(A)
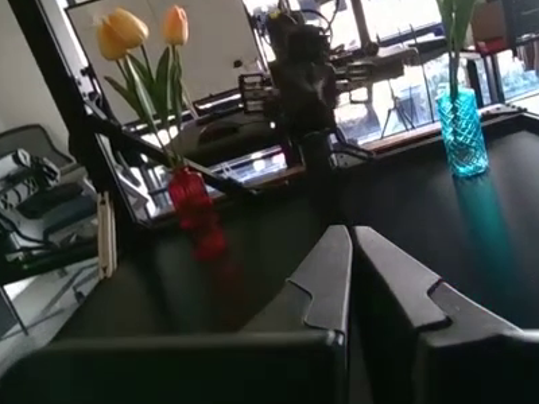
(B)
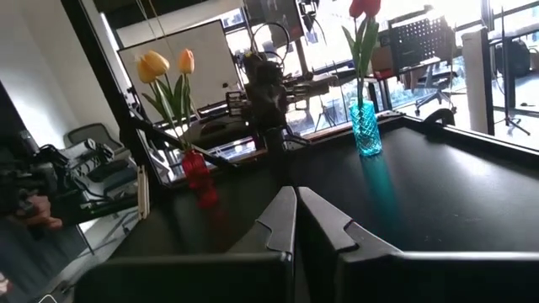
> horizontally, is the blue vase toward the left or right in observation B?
right
